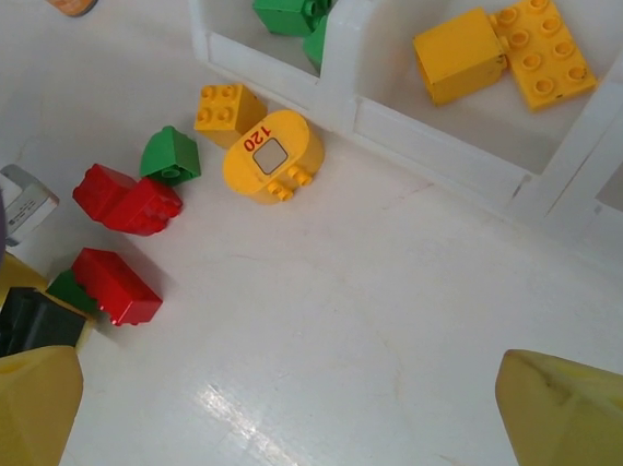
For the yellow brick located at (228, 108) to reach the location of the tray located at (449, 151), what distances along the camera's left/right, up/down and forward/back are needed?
right by 11.6 cm; down by 3.7 cm; back by 6.3 cm
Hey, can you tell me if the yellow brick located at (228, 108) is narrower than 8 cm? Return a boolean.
true
